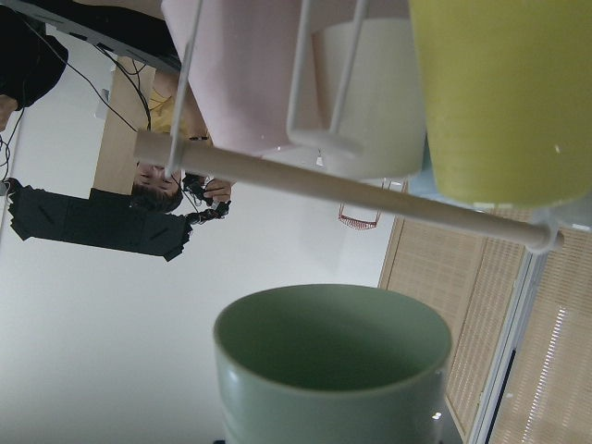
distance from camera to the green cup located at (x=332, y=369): 16.7 cm.
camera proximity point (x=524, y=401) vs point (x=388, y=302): Point (x=388, y=302).
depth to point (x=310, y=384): 16.6 cm.
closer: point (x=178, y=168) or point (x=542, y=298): Point (x=178, y=168).
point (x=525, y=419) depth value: 117.9 cm.
